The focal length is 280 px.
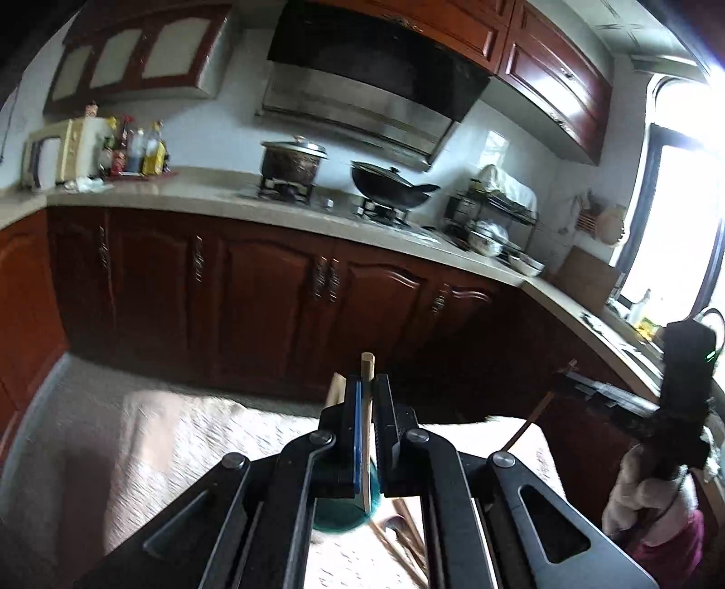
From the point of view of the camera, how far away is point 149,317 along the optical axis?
0.806 m

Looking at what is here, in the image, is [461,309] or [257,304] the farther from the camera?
[461,309]

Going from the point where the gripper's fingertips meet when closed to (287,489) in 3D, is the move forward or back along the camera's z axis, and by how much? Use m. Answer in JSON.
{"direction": "back", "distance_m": 0.073}

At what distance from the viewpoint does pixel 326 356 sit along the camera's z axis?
41.12 inches

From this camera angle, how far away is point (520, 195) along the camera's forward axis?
1.212 metres

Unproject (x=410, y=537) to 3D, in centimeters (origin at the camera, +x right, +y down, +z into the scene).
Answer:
(7.6, 35.4, 32.6)

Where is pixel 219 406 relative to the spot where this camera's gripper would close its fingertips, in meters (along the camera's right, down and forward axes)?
(-0.233, 0.120, 0.262)

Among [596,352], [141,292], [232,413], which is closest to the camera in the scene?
[232,413]

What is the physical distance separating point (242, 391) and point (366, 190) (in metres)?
0.961

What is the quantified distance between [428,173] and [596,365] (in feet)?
3.860

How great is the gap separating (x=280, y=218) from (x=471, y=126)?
3.898 feet

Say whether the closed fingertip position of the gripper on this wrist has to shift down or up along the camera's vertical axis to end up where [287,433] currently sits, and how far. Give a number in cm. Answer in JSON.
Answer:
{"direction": "down", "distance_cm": 16.0}

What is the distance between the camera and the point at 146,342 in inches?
33.44

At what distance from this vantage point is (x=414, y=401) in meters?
1.293

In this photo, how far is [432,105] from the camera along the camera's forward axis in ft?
3.103

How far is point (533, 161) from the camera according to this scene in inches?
52.02

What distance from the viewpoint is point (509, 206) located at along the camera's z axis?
1.236 m

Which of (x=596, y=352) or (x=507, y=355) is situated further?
(x=507, y=355)

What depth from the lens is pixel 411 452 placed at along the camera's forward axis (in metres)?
0.072

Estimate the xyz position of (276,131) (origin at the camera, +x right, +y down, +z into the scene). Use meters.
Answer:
(-0.399, -0.837, 1.055)

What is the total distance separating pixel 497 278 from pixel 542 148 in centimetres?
115.7

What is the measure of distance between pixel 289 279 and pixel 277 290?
0.175ft

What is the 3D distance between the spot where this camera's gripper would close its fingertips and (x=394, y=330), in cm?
92.0

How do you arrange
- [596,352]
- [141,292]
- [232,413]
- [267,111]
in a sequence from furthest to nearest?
[267,111]
[141,292]
[596,352]
[232,413]

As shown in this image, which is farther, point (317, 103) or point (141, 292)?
point (317, 103)

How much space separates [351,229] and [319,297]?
0.253 metres

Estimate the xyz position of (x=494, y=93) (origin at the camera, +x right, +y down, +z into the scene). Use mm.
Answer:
(650, -1071, 932)
